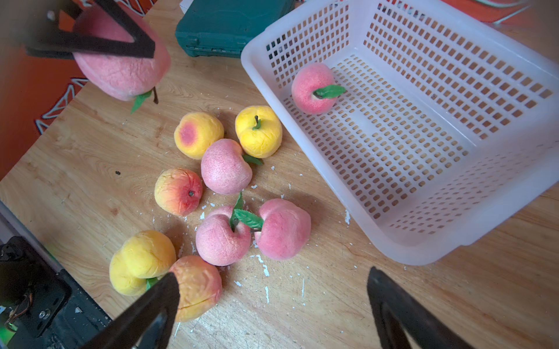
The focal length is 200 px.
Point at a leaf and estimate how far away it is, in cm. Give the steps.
Pixel: (332, 91)
Endpoints: (313, 93), (346, 89)
Size in the image = √((346 - 313)² + (93 - 89)²) = 33 px
Real size ≈ 4.7 cm
Distance = focal length × real size / size in the image = 200 × 4.7 / 33 = 28.5 cm
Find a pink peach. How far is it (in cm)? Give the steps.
Pixel: (222, 246)
Endpoints: (205, 218), (239, 260)
Size in the image = √((239 - 205)² + (260 - 218)²) = 54 px
Real size ≈ 6.9 cm
Distance = focal length × real size / size in the image = 200 × 6.9 / 54 = 25.6 cm
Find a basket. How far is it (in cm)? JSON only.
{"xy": [431, 148], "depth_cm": 29.8}
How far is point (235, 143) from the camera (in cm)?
30.8
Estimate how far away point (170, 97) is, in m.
0.454
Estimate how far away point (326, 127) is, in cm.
34.5
